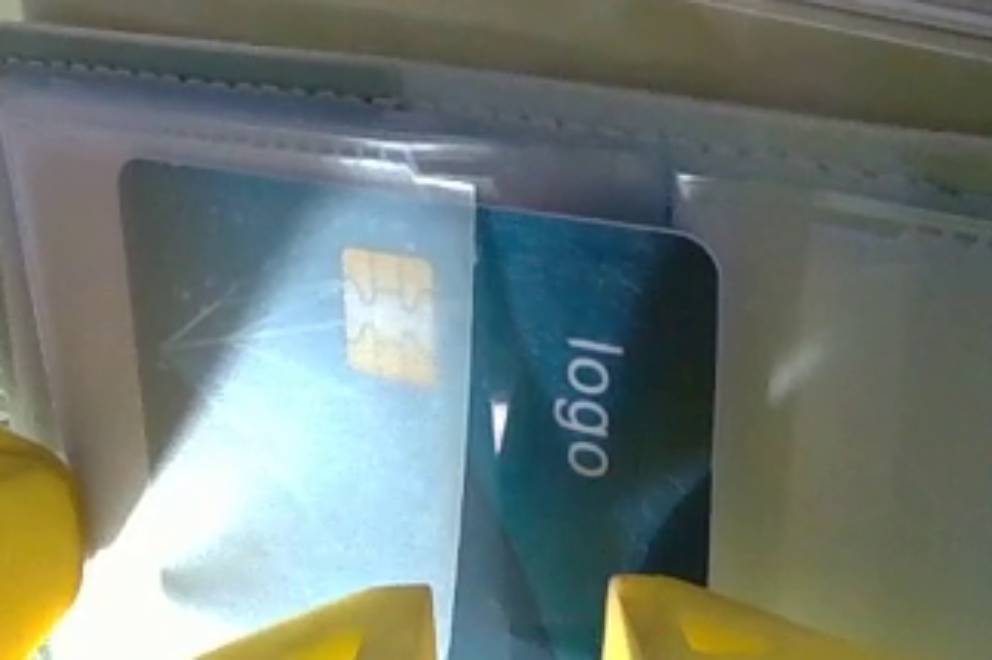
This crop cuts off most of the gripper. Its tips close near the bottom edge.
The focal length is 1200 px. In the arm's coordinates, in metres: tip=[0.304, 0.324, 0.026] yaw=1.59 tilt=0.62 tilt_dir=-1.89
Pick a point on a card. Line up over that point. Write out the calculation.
Card: at (572, 508)
Going straight down, the gripper lands at: (547, 618)
Offset right in the picture: about 0.002 m
Offset up in the picture: about 0.010 m
Picture right, in the arm's axes = (cos(yaw), sin(yaw)) = (cos(1.59), sin(1.59)) = (-0.019, 1.000)
Picture up, in the arm's axes = (-sin(yaw), cos(yaw)) = (-1.000, -0.019)
Move = offset right * picture right + offset up * picture up = 0.002 * (-0.019, 1.000) + 0.010 * (-1.000, -0.019) = (-0.010, 0.002) m
Goal = tip + move = (0.304, 0.324) + (-0.010, 0.002) = (0.294, 0.326) m
Length of the move = sqrt((-0.010)^2 + 0.002^2) = 0.010 m
Lined up before moving (within 0.02 m)? 0.010 < 0.02, so yes
